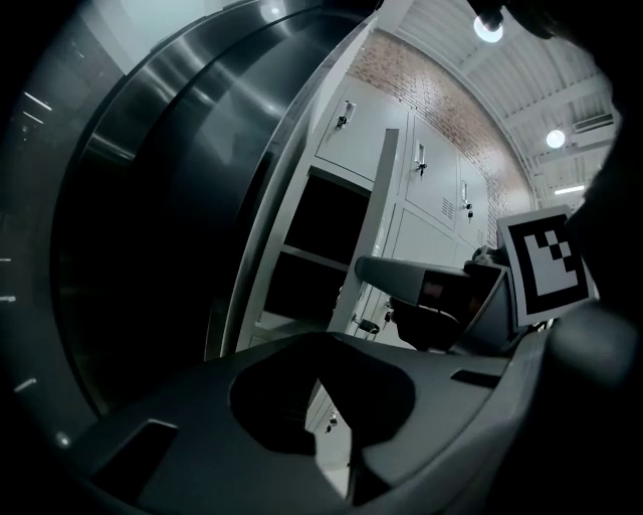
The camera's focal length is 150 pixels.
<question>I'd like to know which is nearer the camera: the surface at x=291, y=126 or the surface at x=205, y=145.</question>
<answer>the surface at x=205, y=145</answer>
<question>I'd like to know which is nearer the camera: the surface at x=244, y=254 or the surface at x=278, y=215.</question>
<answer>the surface at x=244, y=254</answer>
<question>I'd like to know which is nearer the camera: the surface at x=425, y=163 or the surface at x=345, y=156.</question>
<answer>the surface at x=345, y=156</answer>
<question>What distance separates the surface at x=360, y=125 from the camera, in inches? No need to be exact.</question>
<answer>about 14 inches</answer>
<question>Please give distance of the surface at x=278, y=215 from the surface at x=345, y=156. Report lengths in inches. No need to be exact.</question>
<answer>about 9 inches</answer>
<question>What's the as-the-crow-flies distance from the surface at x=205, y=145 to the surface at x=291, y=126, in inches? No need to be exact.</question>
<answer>about 6 inches</answer>
